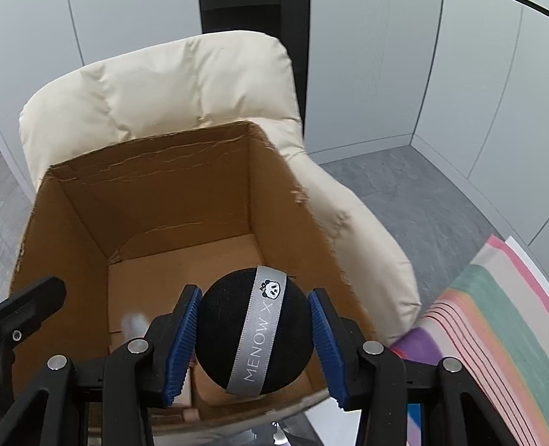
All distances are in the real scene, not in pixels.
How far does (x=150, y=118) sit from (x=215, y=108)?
11.8 centimetres

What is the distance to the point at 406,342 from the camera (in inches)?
12.67

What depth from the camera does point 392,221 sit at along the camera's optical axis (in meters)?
1.082

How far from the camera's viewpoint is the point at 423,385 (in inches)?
2.46

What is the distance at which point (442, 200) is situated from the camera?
3.840 feet

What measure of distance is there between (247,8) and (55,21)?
0.587 meters

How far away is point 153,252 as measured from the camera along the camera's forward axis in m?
0.439

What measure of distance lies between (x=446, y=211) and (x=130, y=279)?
4.153 ft

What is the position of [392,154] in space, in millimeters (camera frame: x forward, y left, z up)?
(1400, -648, 370)

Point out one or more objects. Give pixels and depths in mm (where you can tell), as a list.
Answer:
- black puff (224, 326): 102 mm
- striped cloth (523, 344)

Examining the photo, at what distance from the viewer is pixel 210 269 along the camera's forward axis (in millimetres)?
430

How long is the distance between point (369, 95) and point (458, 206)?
2.226 ft

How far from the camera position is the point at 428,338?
319 mm

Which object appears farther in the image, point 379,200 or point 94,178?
point 379,200

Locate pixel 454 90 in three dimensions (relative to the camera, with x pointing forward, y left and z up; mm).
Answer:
(1048, -895, 636)

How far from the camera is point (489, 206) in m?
1.066

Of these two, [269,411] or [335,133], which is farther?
[335,133]

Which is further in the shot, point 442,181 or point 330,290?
point 442,181
